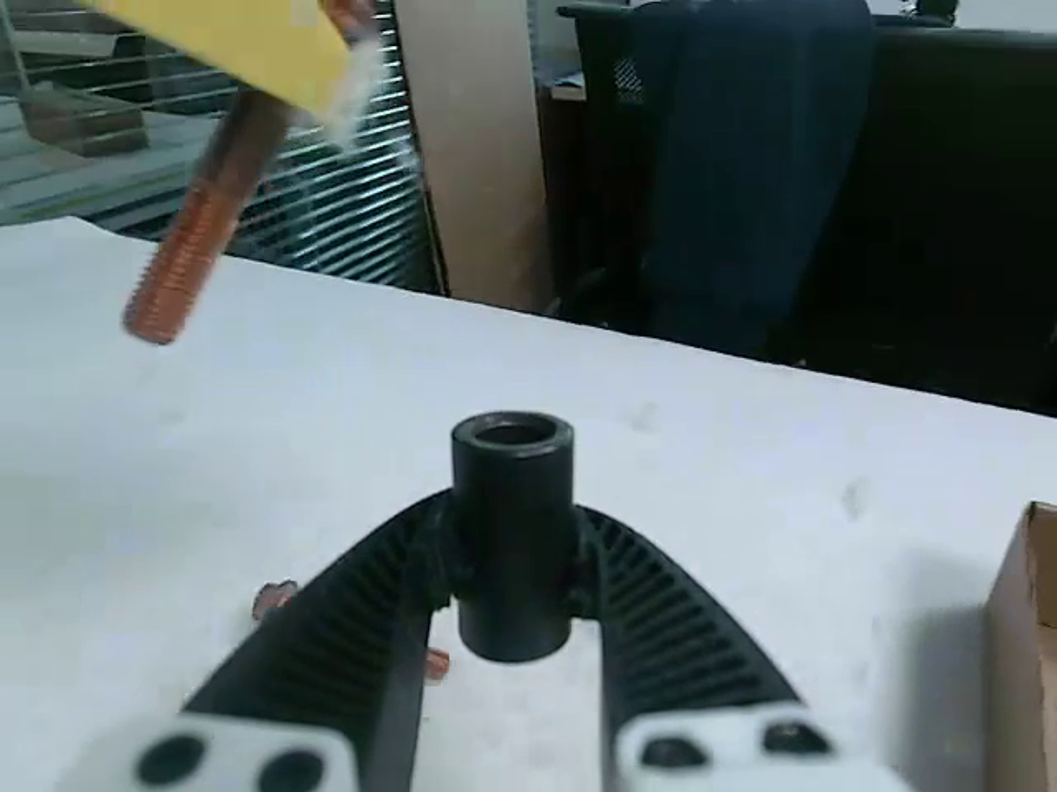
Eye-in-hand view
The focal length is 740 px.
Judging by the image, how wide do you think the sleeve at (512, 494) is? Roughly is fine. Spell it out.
two centimetres

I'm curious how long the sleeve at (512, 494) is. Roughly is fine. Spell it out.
four centimetres

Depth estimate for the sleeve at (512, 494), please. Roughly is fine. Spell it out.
twelve centimetres

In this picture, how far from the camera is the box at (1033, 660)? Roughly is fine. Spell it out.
twenty-one centimetres

